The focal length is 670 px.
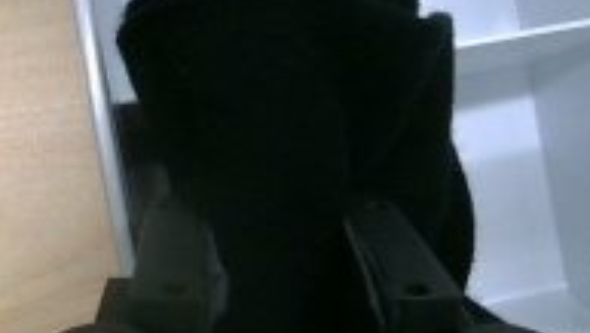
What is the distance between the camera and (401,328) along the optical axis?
0.255 ft

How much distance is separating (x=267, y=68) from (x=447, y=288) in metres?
0.036

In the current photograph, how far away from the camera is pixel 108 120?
103 mm

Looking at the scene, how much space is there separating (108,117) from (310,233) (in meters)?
0.035

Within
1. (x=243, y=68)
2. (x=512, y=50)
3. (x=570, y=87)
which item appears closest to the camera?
(x=243, y=68)

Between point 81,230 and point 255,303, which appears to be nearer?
point 255,303

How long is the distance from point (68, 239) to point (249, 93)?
0.105m

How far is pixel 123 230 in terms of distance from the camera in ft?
0.283

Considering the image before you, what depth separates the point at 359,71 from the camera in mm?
95

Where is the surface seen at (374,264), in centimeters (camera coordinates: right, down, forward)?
(1.0, 1.3, 8.6)

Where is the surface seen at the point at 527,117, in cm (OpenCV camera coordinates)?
(6.7, -1.4, 20.7)

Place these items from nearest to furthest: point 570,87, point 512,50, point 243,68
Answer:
point 243,68
point 512,50
point 570,87

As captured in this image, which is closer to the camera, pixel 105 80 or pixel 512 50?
pixel 105 80

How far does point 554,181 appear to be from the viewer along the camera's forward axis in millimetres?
205

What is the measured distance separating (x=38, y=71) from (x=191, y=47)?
103mm

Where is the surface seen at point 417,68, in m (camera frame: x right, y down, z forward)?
(0.017, -0.014, 0.099)

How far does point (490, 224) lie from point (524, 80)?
0.043 m

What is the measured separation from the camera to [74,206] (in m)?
0.176

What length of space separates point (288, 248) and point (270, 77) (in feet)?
0.080

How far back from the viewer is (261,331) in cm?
9.5

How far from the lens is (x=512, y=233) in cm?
20.4

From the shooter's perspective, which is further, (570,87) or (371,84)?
(570,87)

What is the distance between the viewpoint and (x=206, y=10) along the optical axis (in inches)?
3.43
